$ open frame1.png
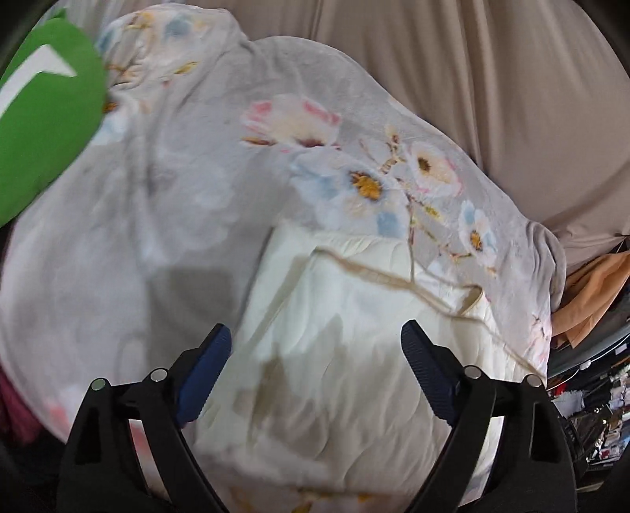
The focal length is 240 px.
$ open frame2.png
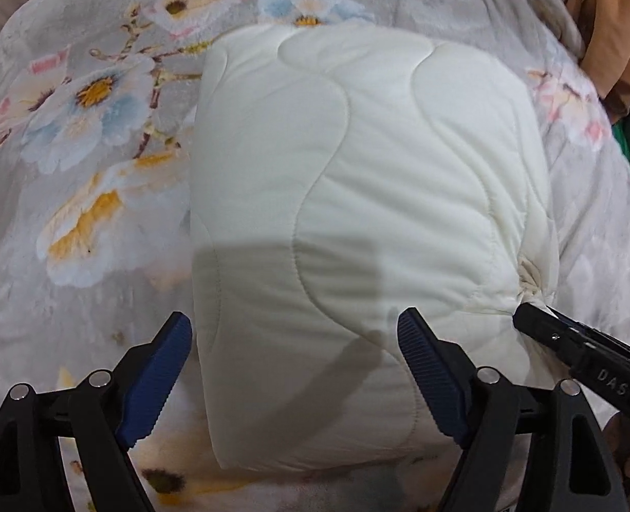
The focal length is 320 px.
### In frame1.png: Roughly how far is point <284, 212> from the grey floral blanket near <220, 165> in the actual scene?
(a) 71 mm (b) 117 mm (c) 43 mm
(b)

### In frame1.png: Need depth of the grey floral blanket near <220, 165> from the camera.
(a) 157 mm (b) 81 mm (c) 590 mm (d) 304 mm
(d)

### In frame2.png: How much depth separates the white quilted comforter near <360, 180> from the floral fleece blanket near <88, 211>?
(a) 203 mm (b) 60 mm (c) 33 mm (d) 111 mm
(d)

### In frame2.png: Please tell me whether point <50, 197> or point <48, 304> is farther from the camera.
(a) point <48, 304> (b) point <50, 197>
(b)

